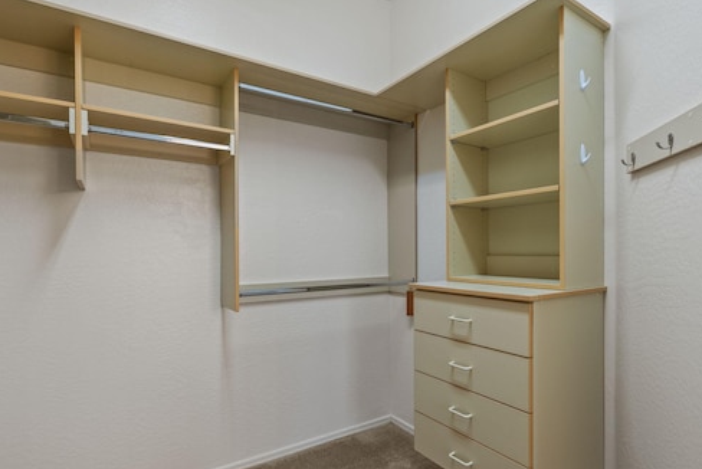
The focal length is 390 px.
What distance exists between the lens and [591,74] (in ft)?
4.82

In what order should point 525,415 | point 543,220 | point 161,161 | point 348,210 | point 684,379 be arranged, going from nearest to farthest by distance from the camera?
point 684,379
point 525,415
point 543,220
point 161,161
point 348,210

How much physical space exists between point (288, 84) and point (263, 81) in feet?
0.41

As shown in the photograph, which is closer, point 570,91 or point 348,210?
point 570,91

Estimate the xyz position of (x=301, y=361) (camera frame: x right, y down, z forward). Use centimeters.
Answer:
(-30, 80, 246)

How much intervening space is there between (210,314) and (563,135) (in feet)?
6.29

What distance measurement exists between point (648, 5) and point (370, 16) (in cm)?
185

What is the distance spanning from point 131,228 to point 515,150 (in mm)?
1919

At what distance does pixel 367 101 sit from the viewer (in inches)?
93.9

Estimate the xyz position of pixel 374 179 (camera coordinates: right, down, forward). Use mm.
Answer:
(182, -386, 2801)

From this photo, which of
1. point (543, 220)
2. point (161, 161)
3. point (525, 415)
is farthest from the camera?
point (161, 161)

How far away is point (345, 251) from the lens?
2674 mm

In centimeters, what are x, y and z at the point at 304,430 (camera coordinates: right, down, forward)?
(-28, 124, 243)

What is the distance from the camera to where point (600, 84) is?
150 cm

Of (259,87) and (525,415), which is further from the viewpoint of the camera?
(259,87)

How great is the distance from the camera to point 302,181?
2.54 meters

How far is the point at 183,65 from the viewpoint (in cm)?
202

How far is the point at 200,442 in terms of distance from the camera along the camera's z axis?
2.14m

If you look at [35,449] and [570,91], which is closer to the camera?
[570,91]

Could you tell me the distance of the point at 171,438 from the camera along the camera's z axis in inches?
81.6

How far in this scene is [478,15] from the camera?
2131 millimetres

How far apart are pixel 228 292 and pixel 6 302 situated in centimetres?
88

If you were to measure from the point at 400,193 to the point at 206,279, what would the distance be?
53.4 inches
